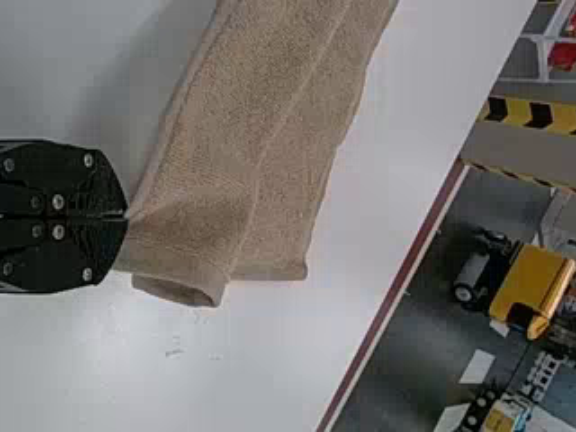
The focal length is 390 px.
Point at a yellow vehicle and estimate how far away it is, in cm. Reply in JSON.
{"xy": [513, 283], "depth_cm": 335.2}
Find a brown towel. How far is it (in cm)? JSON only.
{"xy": [258, 117], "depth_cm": 28.6}
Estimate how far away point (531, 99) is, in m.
1.836
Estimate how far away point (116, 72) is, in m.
0.219
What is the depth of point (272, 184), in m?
0.326
